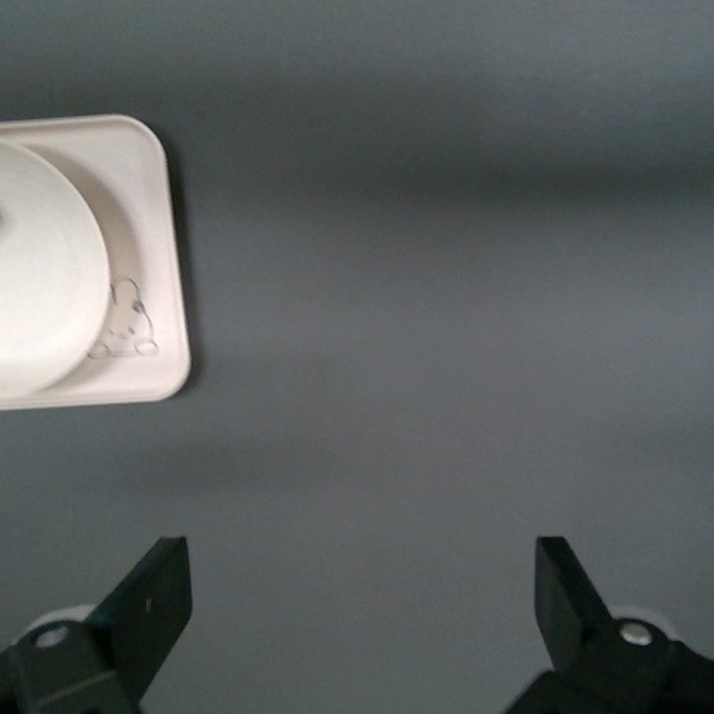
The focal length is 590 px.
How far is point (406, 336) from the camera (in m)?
0.478
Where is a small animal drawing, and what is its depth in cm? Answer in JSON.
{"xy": [127, 336], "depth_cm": 47.9}
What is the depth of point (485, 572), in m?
0.514
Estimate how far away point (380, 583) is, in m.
0.517
